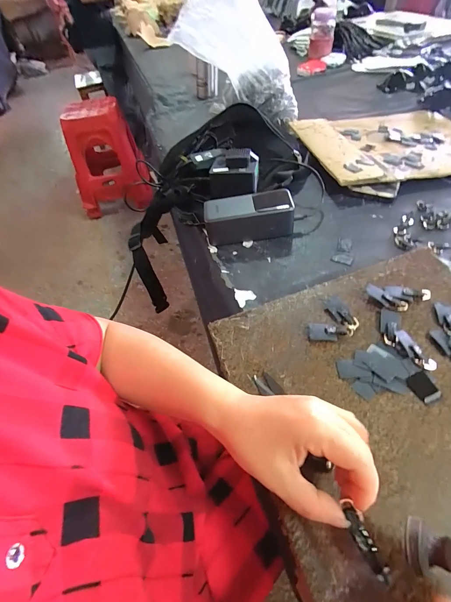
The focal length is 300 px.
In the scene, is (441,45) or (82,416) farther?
(441,45)

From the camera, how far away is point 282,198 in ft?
1.467

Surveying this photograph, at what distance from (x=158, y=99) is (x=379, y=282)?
37.53 inches

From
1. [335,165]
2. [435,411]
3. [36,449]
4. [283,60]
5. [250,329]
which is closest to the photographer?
[36,449]

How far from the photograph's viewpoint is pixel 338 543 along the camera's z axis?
0.219 m

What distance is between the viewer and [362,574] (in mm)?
205

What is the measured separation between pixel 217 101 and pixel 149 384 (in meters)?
0.879

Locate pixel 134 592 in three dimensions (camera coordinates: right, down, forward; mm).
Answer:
(-60, 194, 202)

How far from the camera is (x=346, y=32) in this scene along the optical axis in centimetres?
114.0

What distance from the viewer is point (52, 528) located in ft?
0.623

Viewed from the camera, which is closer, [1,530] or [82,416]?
[1,530]

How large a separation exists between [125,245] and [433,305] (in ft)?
5.742

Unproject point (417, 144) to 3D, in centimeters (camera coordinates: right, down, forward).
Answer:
(36.9, -30.1, 58.4)

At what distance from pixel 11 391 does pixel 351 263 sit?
0.393m

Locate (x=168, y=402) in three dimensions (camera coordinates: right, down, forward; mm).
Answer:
(-48, 85, 256)

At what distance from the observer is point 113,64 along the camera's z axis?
218.3cm

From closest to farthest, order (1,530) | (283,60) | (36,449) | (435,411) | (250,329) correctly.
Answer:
1. (1,530)
2. (36,449)
3. (435,411)
4. (250,329)
5. (283,60)

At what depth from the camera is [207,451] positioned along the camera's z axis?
0.408m

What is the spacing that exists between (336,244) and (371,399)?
236 mm

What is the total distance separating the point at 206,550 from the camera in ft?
0.974

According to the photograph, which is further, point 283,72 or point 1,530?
point 283,72

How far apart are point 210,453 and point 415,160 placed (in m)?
0.587

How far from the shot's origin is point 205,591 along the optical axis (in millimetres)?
281
